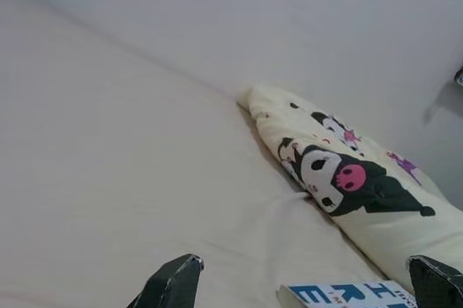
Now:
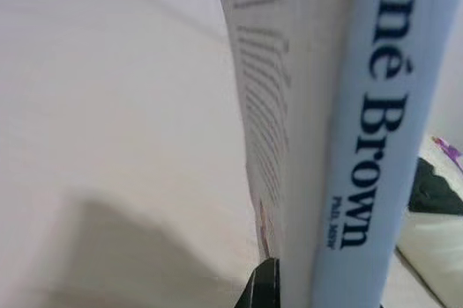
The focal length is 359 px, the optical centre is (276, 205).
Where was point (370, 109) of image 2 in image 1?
moved
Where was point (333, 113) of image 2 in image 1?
moved
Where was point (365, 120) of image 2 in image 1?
moved
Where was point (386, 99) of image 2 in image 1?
moved
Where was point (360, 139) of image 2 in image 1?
moved
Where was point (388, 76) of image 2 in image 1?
moved
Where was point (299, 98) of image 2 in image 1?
moved
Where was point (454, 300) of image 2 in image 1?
hidden
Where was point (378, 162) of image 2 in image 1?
moved
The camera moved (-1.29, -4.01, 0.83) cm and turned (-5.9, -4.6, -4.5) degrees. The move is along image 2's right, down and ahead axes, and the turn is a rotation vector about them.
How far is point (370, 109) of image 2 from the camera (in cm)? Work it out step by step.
In image 1: it moved, so can't triangulate
Estimated depth ≈ 4.5 cm
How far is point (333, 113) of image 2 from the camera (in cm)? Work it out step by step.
In image 1: it moved, so can't triangulate
Estimated depth ≈ 4.5 cm
